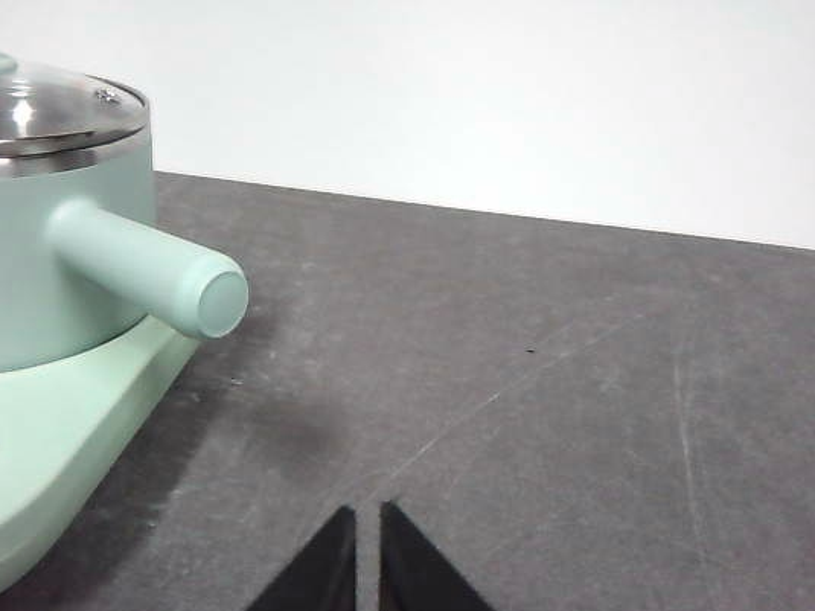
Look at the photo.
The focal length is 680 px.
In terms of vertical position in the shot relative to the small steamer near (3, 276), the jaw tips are further down.
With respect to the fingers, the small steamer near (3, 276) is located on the left.
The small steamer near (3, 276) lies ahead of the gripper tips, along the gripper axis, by 15.7 cm.
